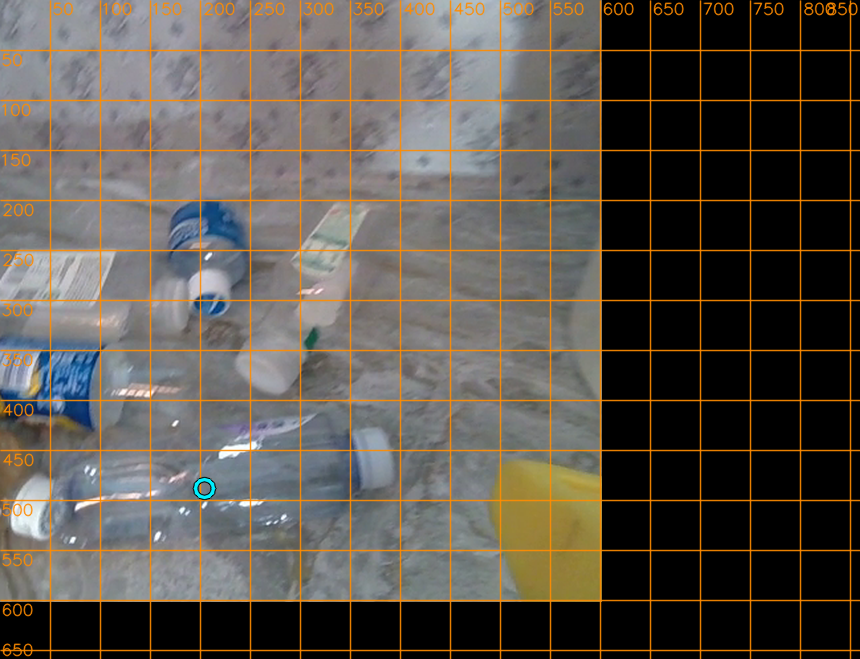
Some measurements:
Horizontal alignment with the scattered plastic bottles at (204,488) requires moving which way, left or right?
left
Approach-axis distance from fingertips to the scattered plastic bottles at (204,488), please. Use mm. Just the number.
165
